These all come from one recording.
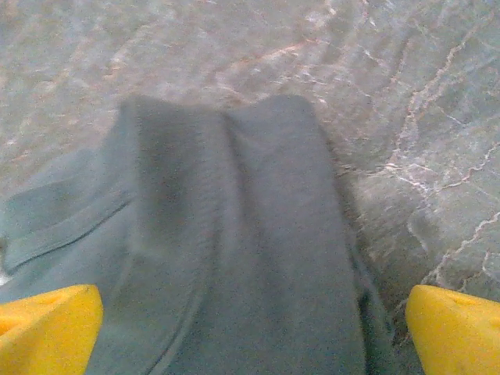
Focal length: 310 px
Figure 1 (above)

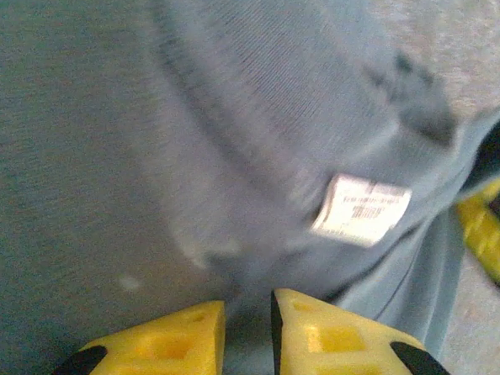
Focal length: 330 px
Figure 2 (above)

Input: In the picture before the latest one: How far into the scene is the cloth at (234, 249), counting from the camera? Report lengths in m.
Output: 0.119
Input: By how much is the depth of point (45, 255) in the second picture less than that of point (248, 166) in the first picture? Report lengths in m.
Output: 0.061
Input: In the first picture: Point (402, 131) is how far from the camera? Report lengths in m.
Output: 0.123
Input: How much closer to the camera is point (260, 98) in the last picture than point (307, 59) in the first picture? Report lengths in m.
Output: 0.041
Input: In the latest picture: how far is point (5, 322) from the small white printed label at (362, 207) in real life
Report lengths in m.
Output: 0.119
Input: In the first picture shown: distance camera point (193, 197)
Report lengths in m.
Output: 0.127
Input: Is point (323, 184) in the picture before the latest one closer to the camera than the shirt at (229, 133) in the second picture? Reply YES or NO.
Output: NO
